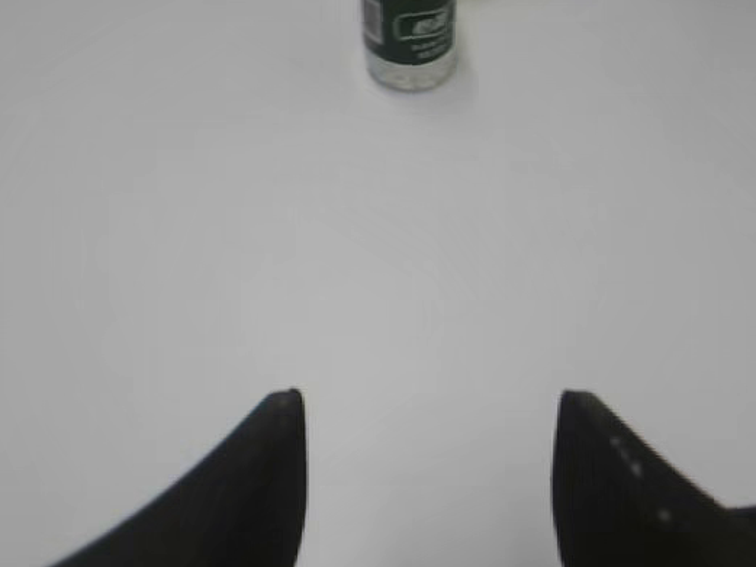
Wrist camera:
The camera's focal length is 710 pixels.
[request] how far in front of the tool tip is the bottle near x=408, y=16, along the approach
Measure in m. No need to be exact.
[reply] 0.33 meters
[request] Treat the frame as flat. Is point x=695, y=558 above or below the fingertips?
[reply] below
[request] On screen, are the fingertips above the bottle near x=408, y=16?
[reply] no
